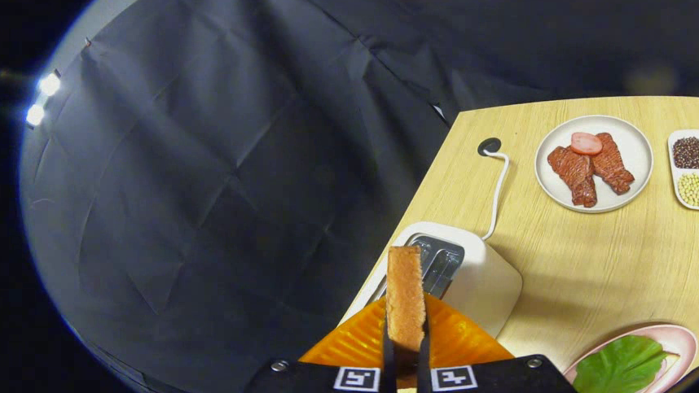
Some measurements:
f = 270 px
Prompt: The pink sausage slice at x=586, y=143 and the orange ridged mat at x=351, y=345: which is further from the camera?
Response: The pink sausage slice

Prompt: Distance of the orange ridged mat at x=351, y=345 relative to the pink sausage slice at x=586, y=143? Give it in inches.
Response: 17.2 in

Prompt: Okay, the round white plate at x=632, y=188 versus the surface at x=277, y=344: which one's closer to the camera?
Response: The round white plate at x=632, y=188

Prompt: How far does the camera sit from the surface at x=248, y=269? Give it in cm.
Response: 72.8 cm

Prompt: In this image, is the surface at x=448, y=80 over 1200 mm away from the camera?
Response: No

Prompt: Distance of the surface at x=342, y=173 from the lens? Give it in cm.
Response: 86.0 cm

